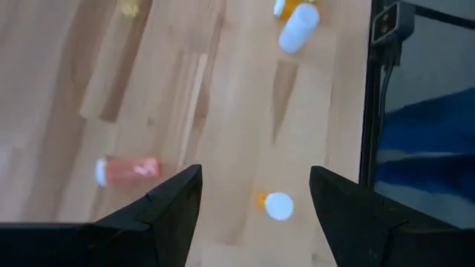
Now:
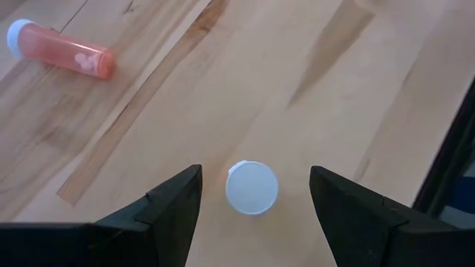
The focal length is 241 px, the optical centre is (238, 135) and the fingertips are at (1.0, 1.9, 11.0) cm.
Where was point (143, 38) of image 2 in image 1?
[169, 139]
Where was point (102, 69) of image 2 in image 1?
[156, 171]
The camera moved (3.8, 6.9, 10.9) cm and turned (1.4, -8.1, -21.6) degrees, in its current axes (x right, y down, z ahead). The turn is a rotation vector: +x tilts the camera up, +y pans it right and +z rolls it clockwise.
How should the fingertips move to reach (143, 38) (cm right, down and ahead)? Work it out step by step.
Same point in image 1: (169, 139)
Lens distortion: small
Corrected for the turn = (169, 139) rotated by (-1.4, 8.1, 21.6) degrees = (206, 126)
Disparity in y = 126 − 38 = 88 px
Pixels from centre = 126 − 135 = -9 px
Depth = (focal length × move down − pixels from centre × move ahead) ÷ disparity = (241 × 6.9 − (-9) × 10.9) ÷ 88 = (1662.9 − (-98.1)) ÷ 88 = 1761 ÷ 88 = 20.0 cm
Right of the camera = (x − centre x) × depth ÷ focal length = (143 − 238) × 20.0 ÷ 241 = -7.9 cm
Down from the camera = (y − centre y) × depth ÷ focal length = (38 − 135) × 20.0 ÷ 241 = -8.0 cm
Offset = (right, down, depth) − fingertips = (-7.9, -8.0, 20.0) − (1.0, 1.9, 11.0) = (-8.9, -9.9, 9.0) cm
Between the fingers? no
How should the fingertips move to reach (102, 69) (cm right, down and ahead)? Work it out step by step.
Same point in image 1: (156, 171)
Lens distortion: small
Corrected for the turn = (156, 171) rotated by (-1.4, 8.1, 21.6) degrees = (183, 150)
Disparity in x = 183 − 102 = 81 px
Pixels from centre = 183 − 238 = -55 px
Depth = (focal length × move right − pixels from centre × move ahead) ÷ disparity = (241 × 3.8 − (-55) × 10.9) ÷ 81 = (915.8 − (-599.5)) ÷ 81 = 1515.3 ÷ 81 = 18.7 cm
Right of the camera = (x − centre x) × depth ÷ focal length = (102 − 238) × 18.7 ÷ 241 = -10.6 cm
Down from the camera = (y − centre y) × depth ÷ focal length = (69 − 135) × 18.7 ÷ 241 = -5.1 cm
Offset = (right, down, depth) − fingertips = (-10.6, -5.1, 18.7) − (1.0, 1.9, 11.0) = (-11.6, -7.0, 7.7) cm
Between the fingers? no
